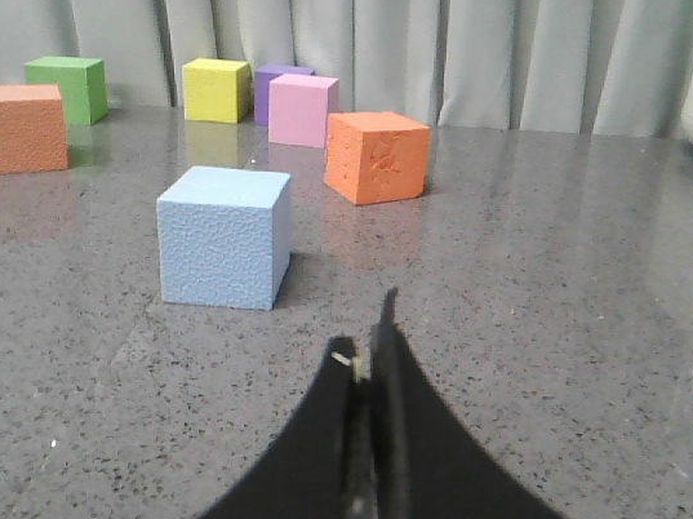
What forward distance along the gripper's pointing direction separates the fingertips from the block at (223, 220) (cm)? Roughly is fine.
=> 21
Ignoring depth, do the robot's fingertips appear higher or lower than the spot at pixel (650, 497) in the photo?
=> Higher
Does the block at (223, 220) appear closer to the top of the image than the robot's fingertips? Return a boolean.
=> True
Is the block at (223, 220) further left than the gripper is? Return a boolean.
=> True
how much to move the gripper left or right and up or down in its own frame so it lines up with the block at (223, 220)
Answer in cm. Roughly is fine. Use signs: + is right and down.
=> (-7, 5)
